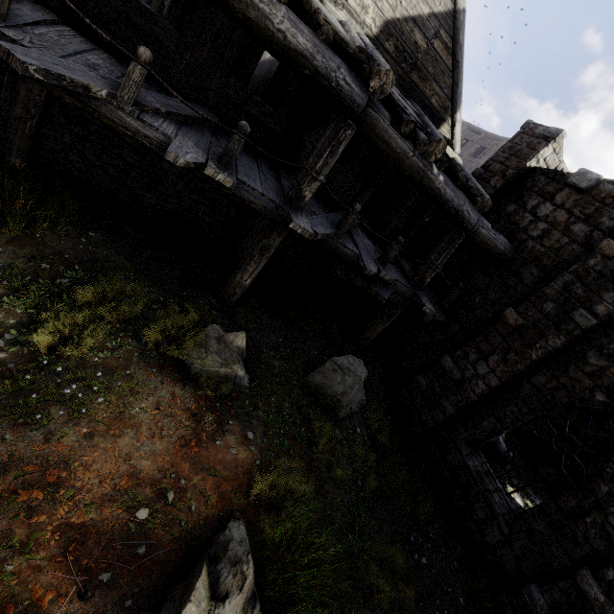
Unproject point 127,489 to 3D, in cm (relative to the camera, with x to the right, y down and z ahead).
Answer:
(-200, 203, 341)

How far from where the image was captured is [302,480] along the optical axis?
4969 millimetres

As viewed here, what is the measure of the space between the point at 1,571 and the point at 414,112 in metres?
8.91

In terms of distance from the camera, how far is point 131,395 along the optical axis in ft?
13.6

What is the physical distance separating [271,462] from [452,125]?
9.07 metres

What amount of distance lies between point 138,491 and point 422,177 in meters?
7.01

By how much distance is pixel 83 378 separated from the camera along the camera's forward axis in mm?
3959

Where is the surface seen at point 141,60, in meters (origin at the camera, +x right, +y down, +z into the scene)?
(-2.24, -3.33, 4.15)

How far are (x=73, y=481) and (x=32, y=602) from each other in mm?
936

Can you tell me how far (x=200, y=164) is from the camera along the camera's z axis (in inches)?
187

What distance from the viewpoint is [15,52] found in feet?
11.2

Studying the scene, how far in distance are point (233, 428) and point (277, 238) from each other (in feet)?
11.8

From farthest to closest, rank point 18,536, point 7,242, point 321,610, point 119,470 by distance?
point 7,242, point 321,610, point 119,470, point 18,536

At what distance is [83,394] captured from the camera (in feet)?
12.5

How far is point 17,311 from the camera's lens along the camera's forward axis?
427cm

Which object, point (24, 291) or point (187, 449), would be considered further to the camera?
point (24, 291)

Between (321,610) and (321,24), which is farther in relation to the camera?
(321,24)

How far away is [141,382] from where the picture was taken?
14.4 ft

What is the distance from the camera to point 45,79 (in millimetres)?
3582

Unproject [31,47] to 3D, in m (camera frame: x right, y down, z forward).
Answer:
(-3.41, -3.21, 3.80)

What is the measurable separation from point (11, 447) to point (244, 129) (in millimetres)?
5045

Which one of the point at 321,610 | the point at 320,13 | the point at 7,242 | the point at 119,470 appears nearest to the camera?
the point at 119,470

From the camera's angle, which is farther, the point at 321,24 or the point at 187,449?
the point at 321,24
